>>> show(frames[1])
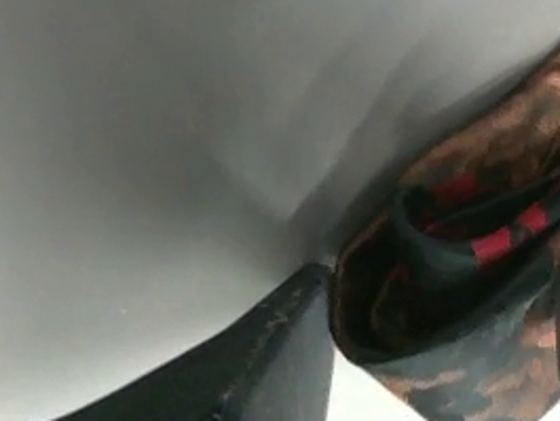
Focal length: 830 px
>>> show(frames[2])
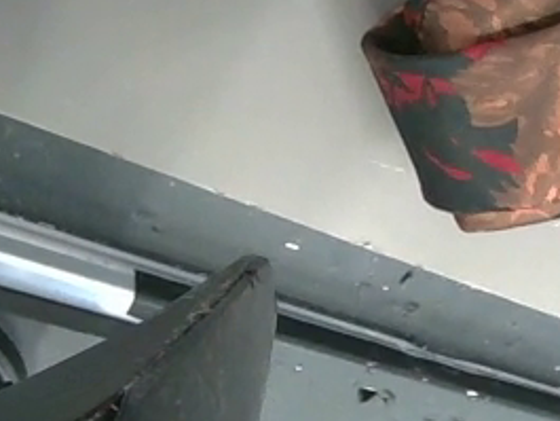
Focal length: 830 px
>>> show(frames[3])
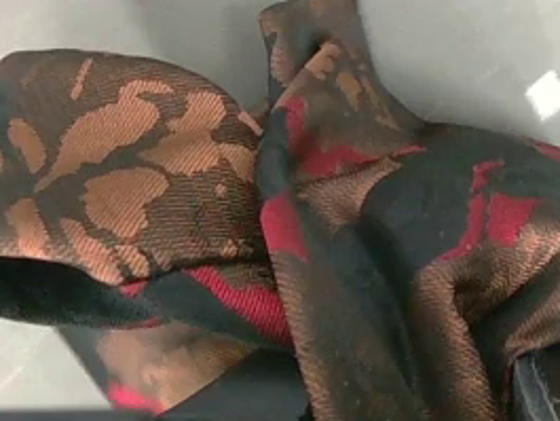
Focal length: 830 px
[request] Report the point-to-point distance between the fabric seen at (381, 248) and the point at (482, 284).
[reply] Close to 12 millimeters.
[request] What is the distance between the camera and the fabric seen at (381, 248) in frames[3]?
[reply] The camera is 93 millimeters from the fabric seen at (381, 248) in frames[3].
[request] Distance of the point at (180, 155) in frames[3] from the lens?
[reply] 99 millimeters, roughly.
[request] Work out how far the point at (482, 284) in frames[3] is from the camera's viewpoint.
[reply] Somewhere near 91 millimeters.
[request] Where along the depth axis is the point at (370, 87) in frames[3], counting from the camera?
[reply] It's 126 millimeters away.
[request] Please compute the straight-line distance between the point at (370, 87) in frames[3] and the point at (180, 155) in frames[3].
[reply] Roughly 38 millimeters in a straight line.
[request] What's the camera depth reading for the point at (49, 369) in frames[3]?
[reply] Roughly 171 millimeters.
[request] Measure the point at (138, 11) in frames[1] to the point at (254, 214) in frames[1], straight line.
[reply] Around 41 millimeters, point to point.
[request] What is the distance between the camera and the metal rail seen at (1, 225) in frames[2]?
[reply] It's roughly 251 millimeters from the lens.
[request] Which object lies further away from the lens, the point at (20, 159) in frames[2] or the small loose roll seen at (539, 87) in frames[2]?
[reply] The more distant is the point at (20, 159) in frames[2].
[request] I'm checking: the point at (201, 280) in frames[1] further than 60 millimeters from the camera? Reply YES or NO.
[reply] YES
